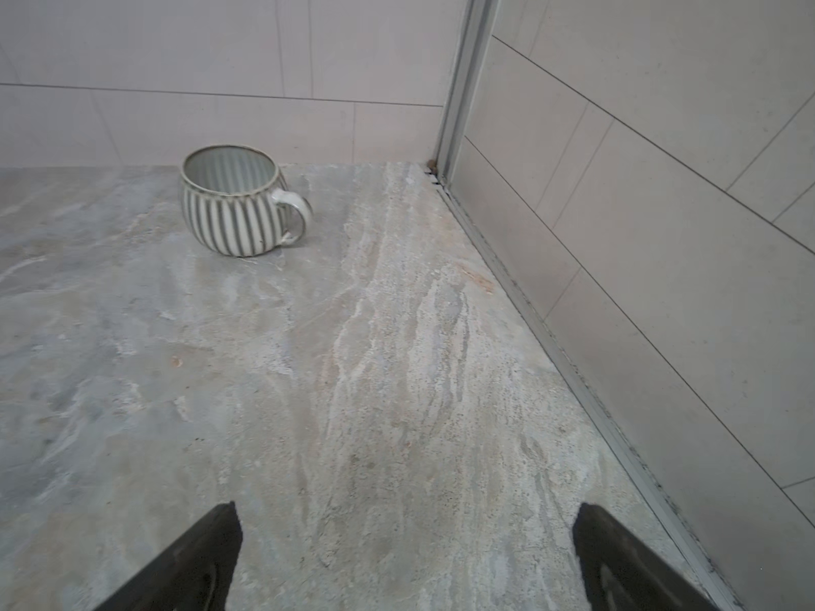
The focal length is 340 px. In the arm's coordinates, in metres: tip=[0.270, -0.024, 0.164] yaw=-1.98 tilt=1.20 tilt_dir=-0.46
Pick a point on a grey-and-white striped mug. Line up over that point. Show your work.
Grey-and-white striped mug: pixel (235, 212)
Where the gripper would land: (365, 599)
Gap right in the image ≈ -0.141 m
Gap up in the image ≈ 0.260 m
Image right, in the arm's axes = (cos(yaw), sin(yaw)) = (cos(-1.98), sin(-1.98)) = (-0.398, -0.917)
Image up, in the arm's axes = (-sin(yaw), cos(yaw)) = (0.917, -0.398)
Move = gap right * image right + gap up * image up = -0.141 * (-0.398, -0.917) + 0.260 * (0.917, -0.398) = (0.295, 0.026) m
New position = tip + move = (0.270, -0.024) + (0.295, 0.026) = (0.565, 0.002) m
Distance to move = sqrt(0.295^2 + 0.026^2) = 0.296 m
Lined up to begin with (within 0.02 m)? 0.296 >= 0.02, so no
